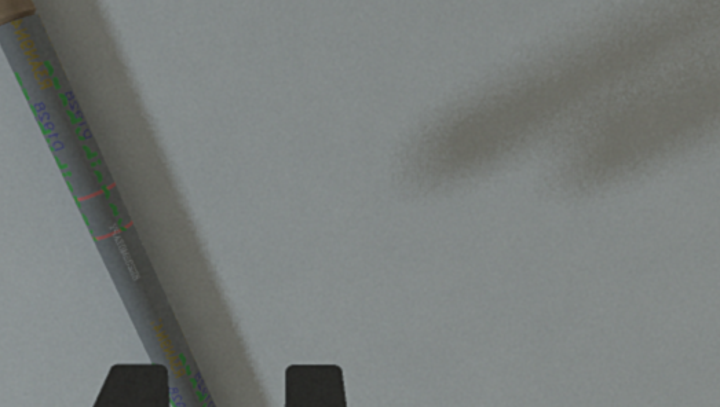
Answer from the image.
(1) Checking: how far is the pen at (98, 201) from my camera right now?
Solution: 13.0 centimeters
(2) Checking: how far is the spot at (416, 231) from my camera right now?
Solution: 14.5 centimeters
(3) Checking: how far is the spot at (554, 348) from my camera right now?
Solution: 15.5 centimeters
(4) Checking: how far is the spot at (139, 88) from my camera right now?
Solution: 13.3 centimeters
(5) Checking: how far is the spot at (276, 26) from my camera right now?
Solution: 13.2 centimeters
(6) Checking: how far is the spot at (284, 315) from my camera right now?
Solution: 14.8 centimeters
